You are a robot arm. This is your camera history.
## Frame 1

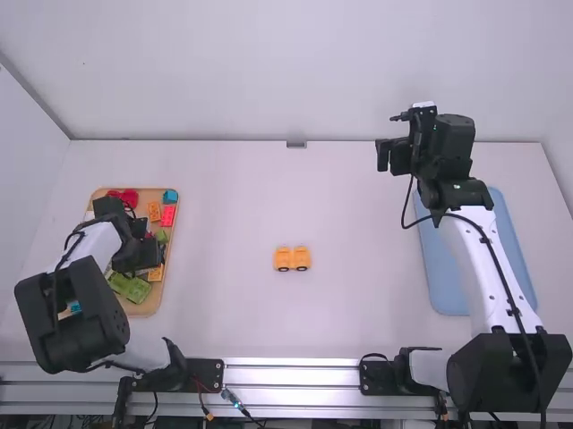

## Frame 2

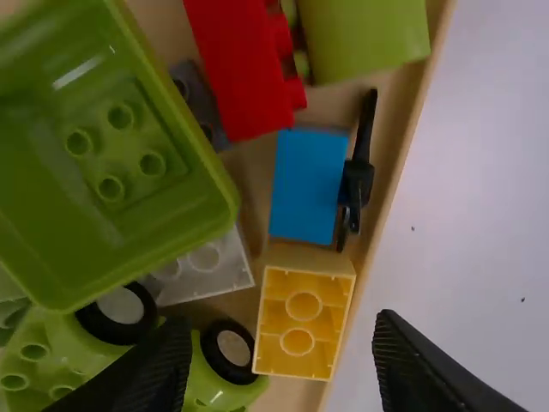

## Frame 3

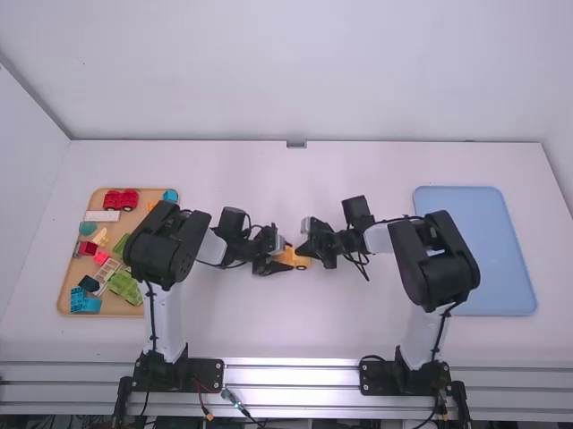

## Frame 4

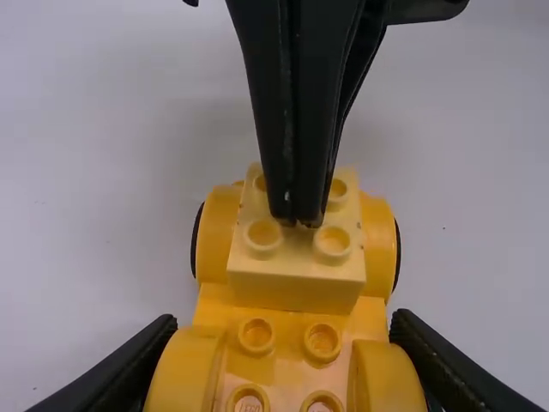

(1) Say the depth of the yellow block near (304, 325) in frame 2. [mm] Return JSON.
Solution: {"result_mm": 124}
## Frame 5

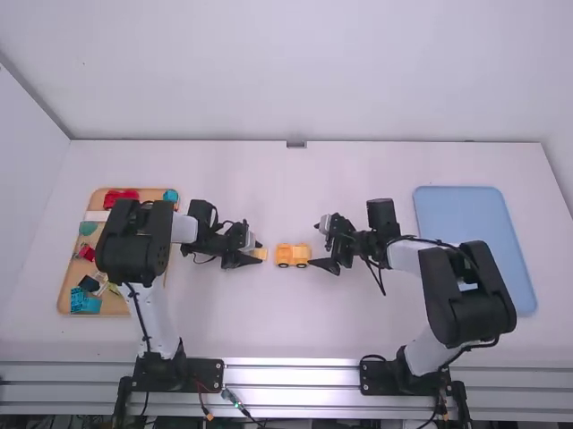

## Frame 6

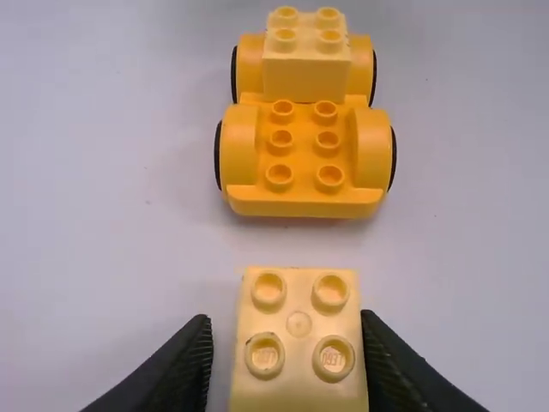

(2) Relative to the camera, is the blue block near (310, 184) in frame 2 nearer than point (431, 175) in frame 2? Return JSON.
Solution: {"result": true}
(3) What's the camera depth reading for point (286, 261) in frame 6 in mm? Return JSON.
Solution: {"result_mm": 116}
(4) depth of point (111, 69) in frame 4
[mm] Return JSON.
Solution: {"result_mm": 205}
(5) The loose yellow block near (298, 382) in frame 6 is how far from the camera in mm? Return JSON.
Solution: {"result_mm": 77}
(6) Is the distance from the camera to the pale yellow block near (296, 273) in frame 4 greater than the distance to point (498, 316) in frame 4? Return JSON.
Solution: {"result": false}
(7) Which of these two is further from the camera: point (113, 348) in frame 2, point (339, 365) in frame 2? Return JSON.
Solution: {"result": "point (339, 365) in frame 2"}
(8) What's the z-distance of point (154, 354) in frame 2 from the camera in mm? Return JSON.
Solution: {"result_mm": 69}
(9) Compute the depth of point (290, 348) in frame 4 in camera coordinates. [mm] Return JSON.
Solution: {"result_mm": 81}
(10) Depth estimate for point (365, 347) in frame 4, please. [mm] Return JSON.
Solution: {"result_mm": 79}
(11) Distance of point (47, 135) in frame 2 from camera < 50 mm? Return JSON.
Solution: {"result": false}
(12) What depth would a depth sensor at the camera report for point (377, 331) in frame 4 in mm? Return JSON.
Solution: {"result_mm": 85}
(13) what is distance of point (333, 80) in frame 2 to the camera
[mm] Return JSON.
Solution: {"result_mm": 99}
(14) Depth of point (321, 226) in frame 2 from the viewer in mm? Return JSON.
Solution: {"result_mm": 101}
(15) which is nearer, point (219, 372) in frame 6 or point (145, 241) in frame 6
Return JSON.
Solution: {"result": "point (219, 372) in frame 6"}
